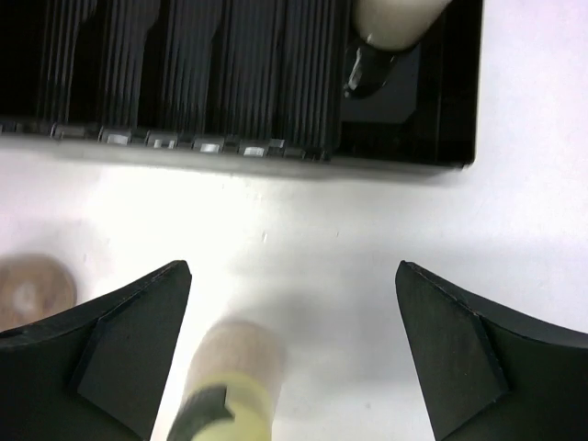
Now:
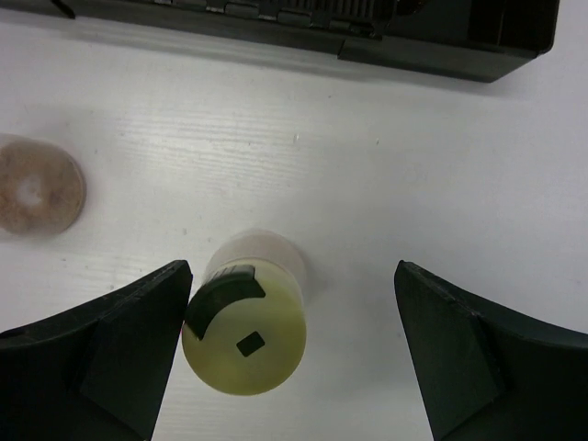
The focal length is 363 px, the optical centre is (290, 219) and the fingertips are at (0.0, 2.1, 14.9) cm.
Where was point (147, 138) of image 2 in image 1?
[131, 242]
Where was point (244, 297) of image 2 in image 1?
[216, 419]
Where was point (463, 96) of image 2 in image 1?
[409, 188]
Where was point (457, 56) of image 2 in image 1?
[396, 168]
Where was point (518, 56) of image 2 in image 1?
[448, 165]
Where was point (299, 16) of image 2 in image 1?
[260, 145]
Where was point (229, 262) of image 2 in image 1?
[205, 378]
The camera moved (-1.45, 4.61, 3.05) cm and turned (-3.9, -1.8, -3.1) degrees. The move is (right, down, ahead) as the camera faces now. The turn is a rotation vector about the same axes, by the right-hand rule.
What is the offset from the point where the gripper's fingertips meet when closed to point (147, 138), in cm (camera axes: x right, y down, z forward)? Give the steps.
Match in image 1: (131, 242)
Lens distortion: small
Without the rotation = (131, 242) rotated by (3.9, 1.8, 3.1) degrees = (144, 209)
Parallax in y = 209 − 138 = 71 px
Pixels from centre = 209 − 219 = -10 px
Depth = (focal length × move down − pixels from centre × move ahead) / parallax = (363 × 4.61 − (-10) × 3.05) / 71 = (1673.43 − (-30.5)) / 71 = 1703.93 / 71 = 24.0 cm
Right of the camera = (x − centre x) × depth / focal length = (147 − 290) × 24.0 / 363 = -9.5 cm
Down from the camera = (y − centre y) × depth / focal length = (138 − 219) × 24.0 / 363 = -5.4 cm
From the fingertips = (right, down, depth) − fingertips = (-9.5, -5.4, 24.0) − (0.0, 2.1, 14.9) = (-9.5, -7.5, 9.1) cm
Between the fingers? no
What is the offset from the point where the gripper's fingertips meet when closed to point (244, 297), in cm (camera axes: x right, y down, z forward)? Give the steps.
Match in image 1: (216, 419)
Lens distortion: small
Without the rotation = (216, 419) rotated by (3.9, 1.8, 3.1) degrees = (220, 383)
Parallax in y = 383 − 297 = 86 px
Pixels from centre = 383 − 219 = 164 px
Depth = (focal length × move down − pixels from centre × move ahead) / parallax = (363 × 4.61 − 164 × 3.05) / 86 = (1673.43 − 500.2) / 86 = 1173.23 / 86 = 13.6 cm
Right of the camera = (x − centre x) × depth / focal length = (244 − 290) × 13.6 / 363 = -1.7 cm
Down from the camera = (y − centre y) × depth / focal length = (297 − 219) × 13.6 / 363 = 2.9 cm
From the fingertips = (right, down, depth) − fingertips = (-1.7, 2.9, 13.6) − (0.0, 2.1, 14.9) = (-1.7, 0.8, -1.3) cm
Between the fingers? yes
